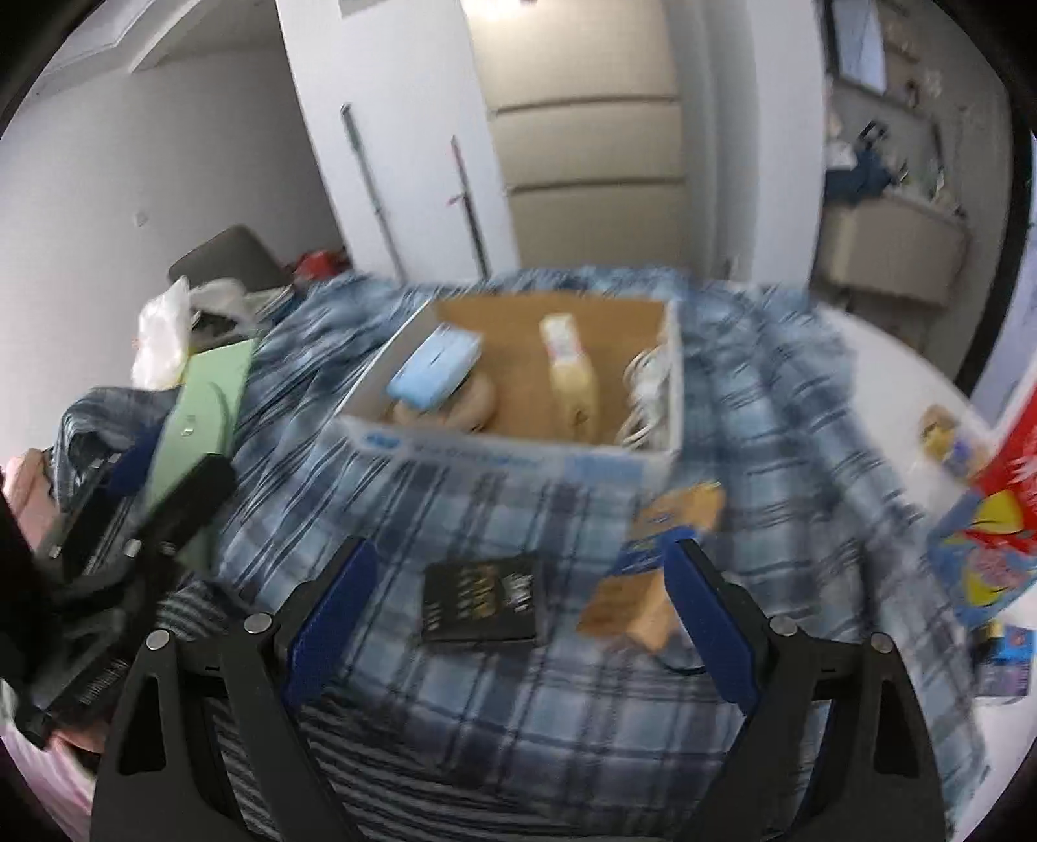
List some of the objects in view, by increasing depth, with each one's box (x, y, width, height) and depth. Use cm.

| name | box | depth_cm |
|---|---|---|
| green board | [145, 340, 111, 235] | 13.1 |
| brown cardboard package | [577, 483, 148, 169] | 14.9 |
| black box | [421, 554, 123, 92] | 18.7 |
| beige bottle | [540, 313, 60, 131] | 24.0 |
| white cable | [616, 347, 53, 102] | 29.3 |
| small blue box | [386, 324, 96, 89] | 29.6 |
| brown tape roll | [392, 372, 104, 60] | 29.8 |
| white cardboard box | [337, 301, 347, 193] | 30.5 |
| gray chair | [168, 225, 124, 68] | 81.1 |

